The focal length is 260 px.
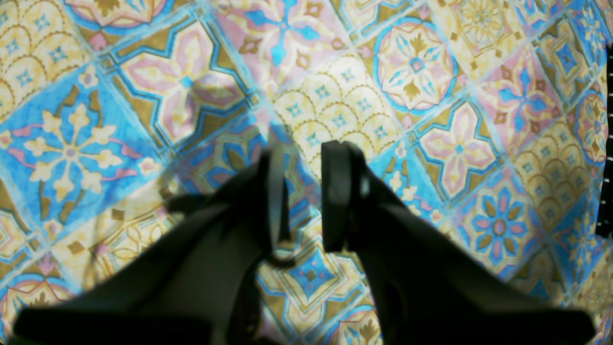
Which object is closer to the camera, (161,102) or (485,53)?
(161,102)

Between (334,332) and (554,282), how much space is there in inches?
10.44

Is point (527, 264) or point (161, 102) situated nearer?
point (161, 102)

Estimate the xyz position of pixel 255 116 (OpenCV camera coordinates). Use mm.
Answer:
(-45, -46, 205)

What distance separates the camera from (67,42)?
176mm

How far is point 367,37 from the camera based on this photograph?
23.4 cm

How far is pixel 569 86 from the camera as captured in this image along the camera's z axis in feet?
1.02

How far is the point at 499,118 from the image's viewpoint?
27.3cm

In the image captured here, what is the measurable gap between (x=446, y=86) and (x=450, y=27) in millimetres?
63

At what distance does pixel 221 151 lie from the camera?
19.9cm

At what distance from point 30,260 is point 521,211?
427 millimetres

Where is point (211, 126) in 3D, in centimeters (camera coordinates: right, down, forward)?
(-7.7, -3.7, 19.7)

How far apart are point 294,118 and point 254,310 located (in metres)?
0.15

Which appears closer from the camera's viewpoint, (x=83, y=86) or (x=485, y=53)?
(x=83, y=86)

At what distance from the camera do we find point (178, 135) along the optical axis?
0.19m

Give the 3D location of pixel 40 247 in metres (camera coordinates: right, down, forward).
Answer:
(-0.182, 0.048, 0.171)

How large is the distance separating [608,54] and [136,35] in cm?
54.4

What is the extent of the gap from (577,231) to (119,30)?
496 mm

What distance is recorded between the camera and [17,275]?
0.17 m

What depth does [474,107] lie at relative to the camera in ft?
0.87

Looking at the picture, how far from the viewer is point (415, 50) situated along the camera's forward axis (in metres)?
0.25
